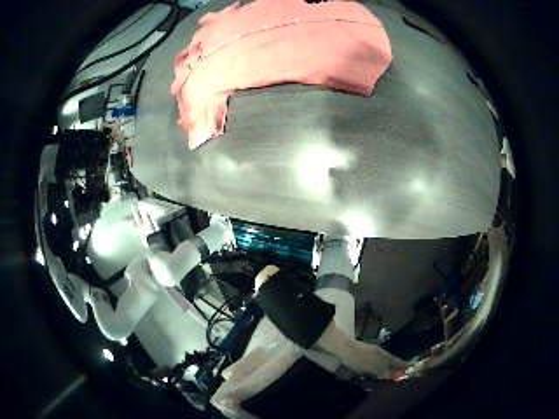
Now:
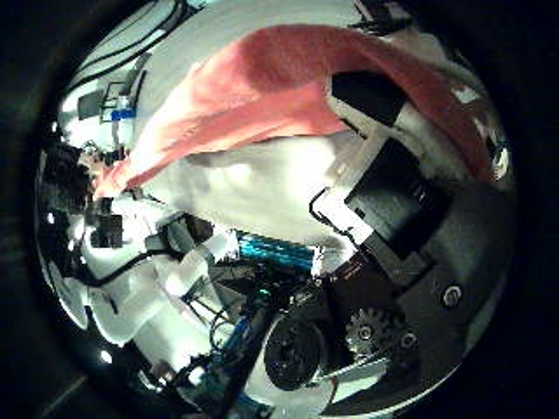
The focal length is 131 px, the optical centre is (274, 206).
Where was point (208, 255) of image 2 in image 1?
[202, 245]
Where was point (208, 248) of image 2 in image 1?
[203, 239]
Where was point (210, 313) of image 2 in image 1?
[214, 311]
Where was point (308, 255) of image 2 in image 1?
[308, 245]
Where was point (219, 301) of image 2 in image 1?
[223, 299]
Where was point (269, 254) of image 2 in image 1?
[268, 245]
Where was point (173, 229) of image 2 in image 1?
[177, 227]
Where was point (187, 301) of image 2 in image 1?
[191, 298]
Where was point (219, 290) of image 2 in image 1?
[223, 288]
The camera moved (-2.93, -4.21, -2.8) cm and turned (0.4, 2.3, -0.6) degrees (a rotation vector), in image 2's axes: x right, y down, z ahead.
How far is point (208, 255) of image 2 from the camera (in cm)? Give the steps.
Match in image 1: (202, 245)
Lens distortion: too large to triangulate
Depth by eye ≈ 43.1 cm
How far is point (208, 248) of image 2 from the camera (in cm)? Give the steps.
Match in image 1: (203, 239)
Lens distortion: too large to triangulate
Depth by eye ≈ 44.9 cm
